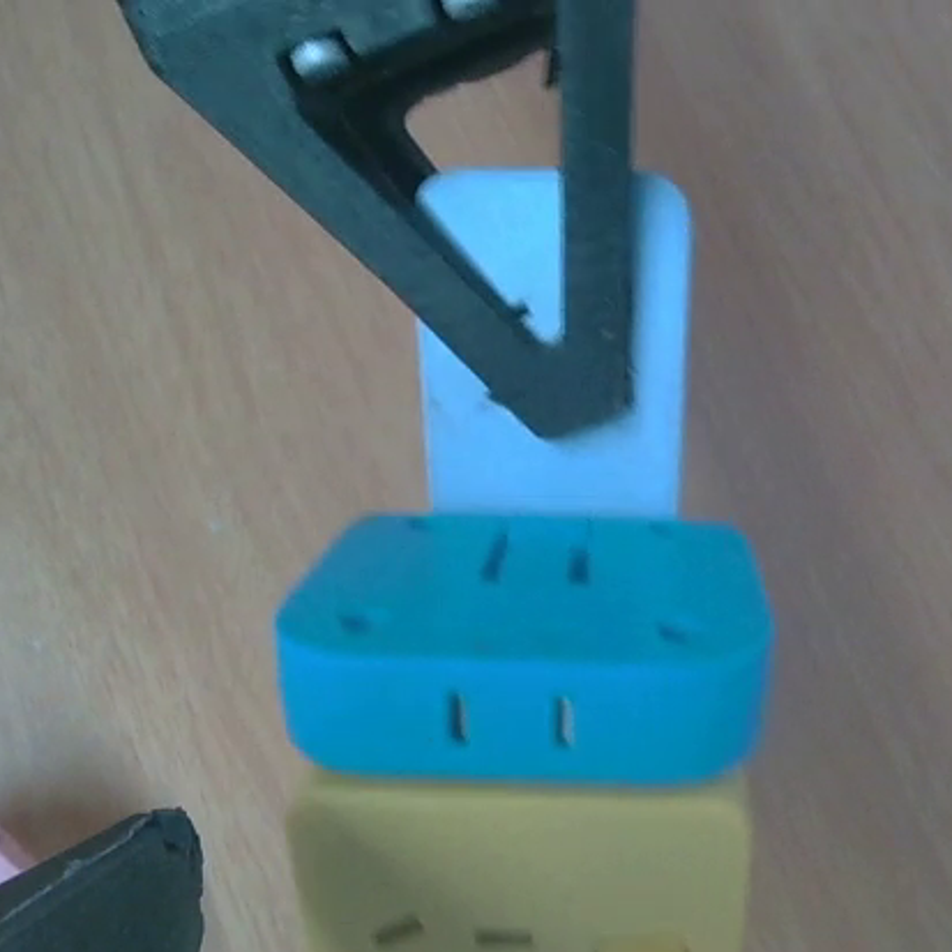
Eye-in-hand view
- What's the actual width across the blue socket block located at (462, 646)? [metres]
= 0.058
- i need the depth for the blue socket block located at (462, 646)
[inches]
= 4.2
